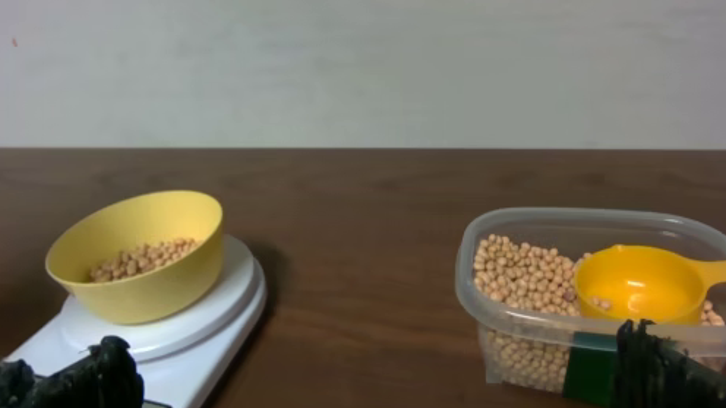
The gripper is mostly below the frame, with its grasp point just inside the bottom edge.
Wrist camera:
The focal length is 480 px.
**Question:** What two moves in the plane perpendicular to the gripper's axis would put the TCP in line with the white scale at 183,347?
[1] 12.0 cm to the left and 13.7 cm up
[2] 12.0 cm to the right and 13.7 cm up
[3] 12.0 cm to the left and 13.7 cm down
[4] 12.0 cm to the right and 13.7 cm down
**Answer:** 3

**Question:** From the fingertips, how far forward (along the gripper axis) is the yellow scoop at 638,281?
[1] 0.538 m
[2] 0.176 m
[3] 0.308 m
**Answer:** 2

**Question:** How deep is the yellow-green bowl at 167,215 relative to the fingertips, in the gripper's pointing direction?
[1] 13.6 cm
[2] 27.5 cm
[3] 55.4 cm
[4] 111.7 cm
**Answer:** 2

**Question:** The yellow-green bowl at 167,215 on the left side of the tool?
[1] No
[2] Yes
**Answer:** 2

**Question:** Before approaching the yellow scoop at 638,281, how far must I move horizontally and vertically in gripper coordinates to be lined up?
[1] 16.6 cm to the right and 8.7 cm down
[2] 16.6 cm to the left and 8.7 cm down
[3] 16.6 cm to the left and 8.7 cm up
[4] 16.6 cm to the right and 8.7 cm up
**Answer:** 1

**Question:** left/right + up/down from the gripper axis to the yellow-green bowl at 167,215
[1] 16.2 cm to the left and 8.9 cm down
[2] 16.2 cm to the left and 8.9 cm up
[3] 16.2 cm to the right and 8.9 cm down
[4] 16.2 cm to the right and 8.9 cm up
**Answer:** 1

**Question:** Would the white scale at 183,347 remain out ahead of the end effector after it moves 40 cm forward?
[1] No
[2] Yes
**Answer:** 1

